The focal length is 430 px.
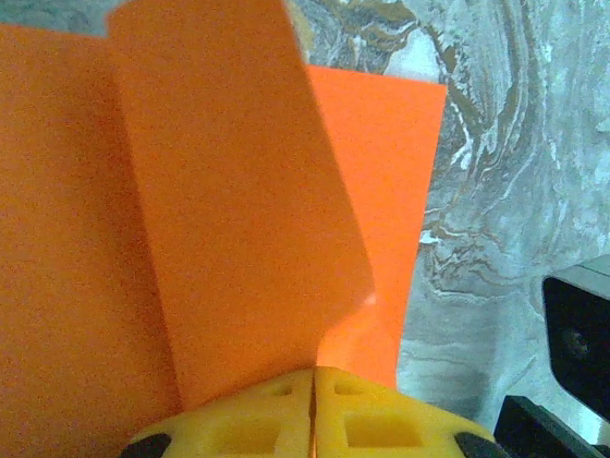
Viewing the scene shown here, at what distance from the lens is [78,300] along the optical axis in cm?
6.1

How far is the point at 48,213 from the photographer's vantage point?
2.17 inches

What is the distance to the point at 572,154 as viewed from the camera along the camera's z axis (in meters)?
0.148

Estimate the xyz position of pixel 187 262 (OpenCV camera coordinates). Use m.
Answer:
(-0.018, 0.005, 0.067)

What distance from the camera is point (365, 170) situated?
8.4 cm

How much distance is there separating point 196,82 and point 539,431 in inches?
6.27

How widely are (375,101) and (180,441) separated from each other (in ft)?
0.216

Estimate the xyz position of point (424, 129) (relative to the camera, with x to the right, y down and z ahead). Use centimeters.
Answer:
(2.6, -2.1, 9.2)

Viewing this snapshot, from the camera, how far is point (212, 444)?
0.064 metres

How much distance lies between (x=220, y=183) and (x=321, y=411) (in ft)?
0.133

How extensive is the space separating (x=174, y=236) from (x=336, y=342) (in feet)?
0.149

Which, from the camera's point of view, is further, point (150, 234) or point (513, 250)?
point (513, 250)

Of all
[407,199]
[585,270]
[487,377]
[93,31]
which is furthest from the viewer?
[487,377]

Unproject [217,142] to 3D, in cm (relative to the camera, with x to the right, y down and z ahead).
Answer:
(-1.3, -1.2, 6.2)

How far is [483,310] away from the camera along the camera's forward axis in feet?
0.452

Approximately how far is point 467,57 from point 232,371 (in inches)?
3.29

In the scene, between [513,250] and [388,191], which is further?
[513,250]

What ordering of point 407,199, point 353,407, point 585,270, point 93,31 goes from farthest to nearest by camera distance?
1. point 585,270
2. point 407,199
3. point 353,407
4. point 93,31

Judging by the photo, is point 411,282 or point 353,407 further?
point 411,282

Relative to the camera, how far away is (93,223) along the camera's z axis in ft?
0.193

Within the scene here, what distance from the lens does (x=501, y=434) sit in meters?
0.163

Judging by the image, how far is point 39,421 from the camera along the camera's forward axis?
0.201 feet
